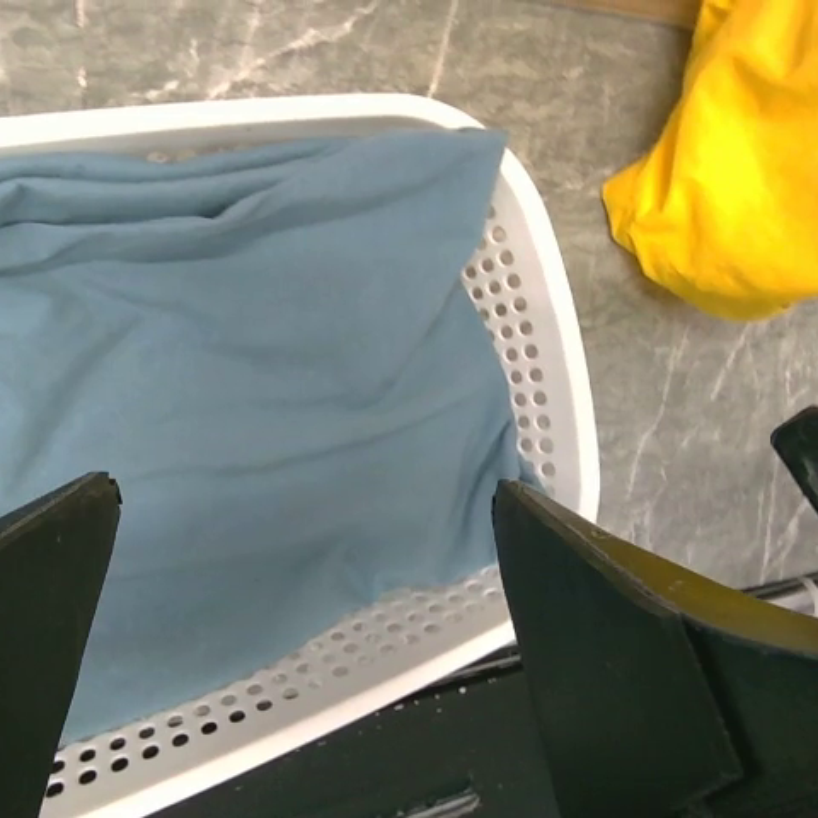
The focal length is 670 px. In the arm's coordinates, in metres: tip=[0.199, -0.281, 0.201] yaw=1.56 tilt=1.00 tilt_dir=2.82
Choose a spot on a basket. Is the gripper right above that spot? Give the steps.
Basket: pixel (392, 648)
Where the gripper would land: (169, 467)
Gap right in the picture ≈ 0.092 m
Gap up in the picture ≈ -0.078 m
Picture right, in the arm's axes = (cos(yaw), sin(yaw)) = (cos(1.56), sin(1.56)) = (0.011, 1.000)
Picture up, in the arm's axes = (-sin(yaw), cos(yaw)) = (-1.000, 0.011)
Move = gap right × picture right + gap up × picture up = 0.092 × (0.011, 1.000) + (-0.078) × (-1.000, 0.011) = (0.079, 0.091) m
New position = tip + move = (0.199, -0.281) + (0.079, 0.091) = (0.278, -0.190) m
Distance to move = √(0.079² + 0.091²) = 0.121 m
Lined up (within 0.02 m)? 0.121 ≥ 0.02, so no
